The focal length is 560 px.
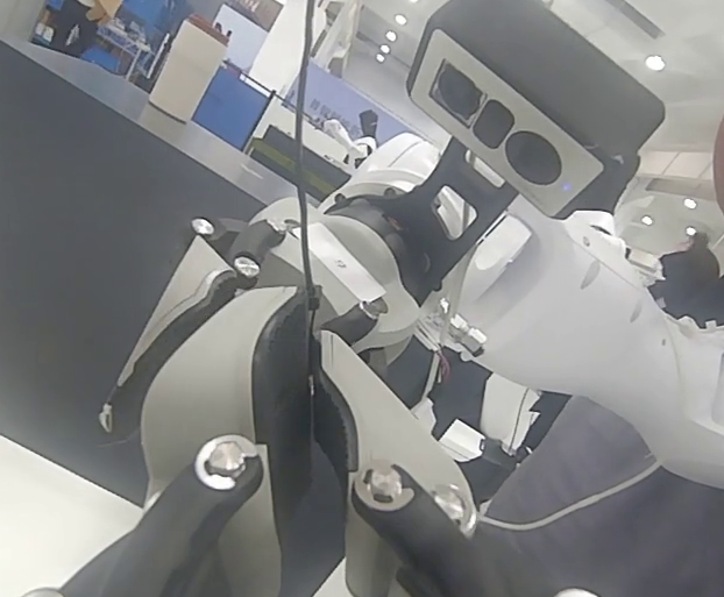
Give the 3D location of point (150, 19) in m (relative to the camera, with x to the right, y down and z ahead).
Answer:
(-1.993, -2.643, 5.257)

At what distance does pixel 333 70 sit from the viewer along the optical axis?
21.649 ft

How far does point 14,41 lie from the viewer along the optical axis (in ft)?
2.097

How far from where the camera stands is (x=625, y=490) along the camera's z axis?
22.20 inches

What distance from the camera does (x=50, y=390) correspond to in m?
0.717

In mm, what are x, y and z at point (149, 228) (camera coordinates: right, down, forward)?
(-260, -86, 671)

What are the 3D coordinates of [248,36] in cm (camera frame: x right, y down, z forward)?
(-126.4, -291.2, 630.4)

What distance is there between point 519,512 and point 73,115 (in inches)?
27.15

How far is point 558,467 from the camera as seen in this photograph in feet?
2.020

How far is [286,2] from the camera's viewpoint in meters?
6.214

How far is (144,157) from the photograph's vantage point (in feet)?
2.134

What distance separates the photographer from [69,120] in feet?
2.075

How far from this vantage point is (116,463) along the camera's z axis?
752mm
